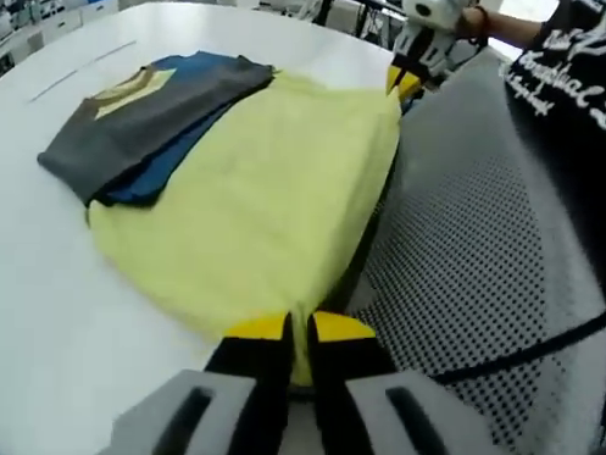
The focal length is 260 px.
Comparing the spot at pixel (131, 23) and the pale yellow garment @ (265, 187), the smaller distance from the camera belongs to the pale yellow garment @ (265, 187).
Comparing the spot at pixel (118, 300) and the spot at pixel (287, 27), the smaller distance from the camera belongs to the spot at pixel (118, 300).
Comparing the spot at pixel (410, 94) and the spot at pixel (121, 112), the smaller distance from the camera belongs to the spot at pixel (121, 112).
